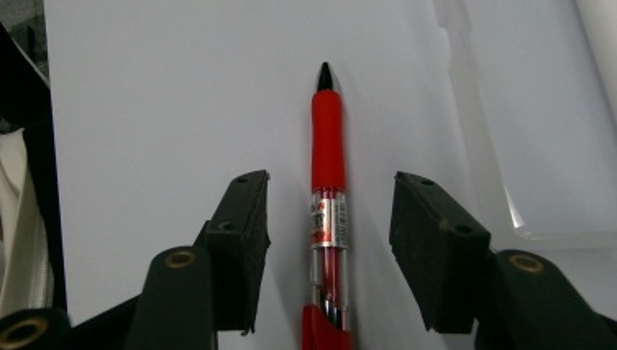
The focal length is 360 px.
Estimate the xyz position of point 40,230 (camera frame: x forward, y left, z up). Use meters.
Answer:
(0.230, 0.179, -0.037)

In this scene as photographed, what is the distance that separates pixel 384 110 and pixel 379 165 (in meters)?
0.02

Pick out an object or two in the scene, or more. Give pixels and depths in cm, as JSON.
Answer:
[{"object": "pen", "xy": [327, 173], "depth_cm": 12.1}]

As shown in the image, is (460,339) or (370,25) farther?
(370,25)

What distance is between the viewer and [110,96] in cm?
15.8

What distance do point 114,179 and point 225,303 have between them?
3.75 inches

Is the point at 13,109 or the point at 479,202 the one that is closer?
the point at 479,202

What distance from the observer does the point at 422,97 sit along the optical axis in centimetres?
13.9

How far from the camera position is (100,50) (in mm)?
170

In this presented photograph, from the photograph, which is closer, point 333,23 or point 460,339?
point 460,339

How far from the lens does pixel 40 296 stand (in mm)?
212

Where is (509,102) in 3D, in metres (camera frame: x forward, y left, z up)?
(0.134, -0.074, 0.027)

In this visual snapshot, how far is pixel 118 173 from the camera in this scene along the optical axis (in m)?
0.14

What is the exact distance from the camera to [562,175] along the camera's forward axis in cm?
12.2

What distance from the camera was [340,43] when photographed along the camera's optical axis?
0.15 metres

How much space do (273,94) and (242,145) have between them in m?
0.03

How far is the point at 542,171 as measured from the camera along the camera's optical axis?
0.12m

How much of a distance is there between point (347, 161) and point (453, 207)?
0.06 m
